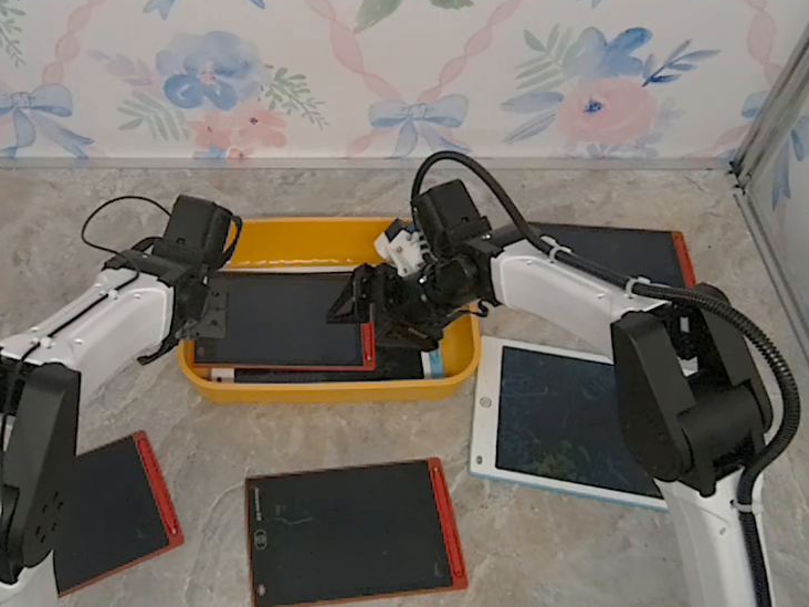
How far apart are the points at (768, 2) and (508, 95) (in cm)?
34.1
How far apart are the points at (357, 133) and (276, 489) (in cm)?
54.4
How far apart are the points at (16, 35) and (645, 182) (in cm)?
91.2
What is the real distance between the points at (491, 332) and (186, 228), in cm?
45.4
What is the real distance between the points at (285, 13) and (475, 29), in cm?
25.1
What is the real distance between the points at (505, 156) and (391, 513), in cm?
60.6
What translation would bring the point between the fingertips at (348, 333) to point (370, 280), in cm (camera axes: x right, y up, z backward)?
2.2, 6.7, 6.1
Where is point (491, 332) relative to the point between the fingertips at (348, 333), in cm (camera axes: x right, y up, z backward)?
18.3, -0.3, -4.2
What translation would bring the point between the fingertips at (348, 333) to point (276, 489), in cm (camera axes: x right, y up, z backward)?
-8.5, -16.6, 8.3
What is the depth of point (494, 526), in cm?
89.2
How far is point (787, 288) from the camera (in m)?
1.144
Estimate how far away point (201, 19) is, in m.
1.073
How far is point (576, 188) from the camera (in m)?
1.207
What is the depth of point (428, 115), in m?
1.202
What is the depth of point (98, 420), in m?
0.968
